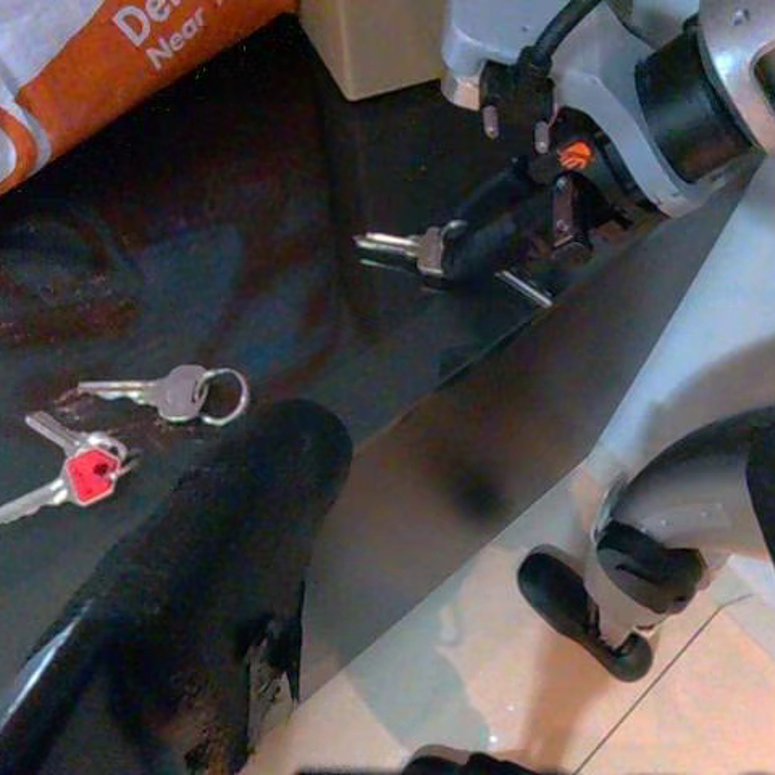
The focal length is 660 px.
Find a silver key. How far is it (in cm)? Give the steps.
Pixel: (176, 394)
Opposite edges: (78, 386), (249, 398)
Size in pixels = sqrt((249 - 78)^2 + (398 - 386)^2) = 171 px
Actual size: about 7.0 cm
Distance from the camera = focal length * actual size / size in pixels = 660 * 7.0 / 171 = 27.0 cm
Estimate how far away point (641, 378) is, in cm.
69.6
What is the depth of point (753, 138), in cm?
20.4
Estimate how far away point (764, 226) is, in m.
0.464
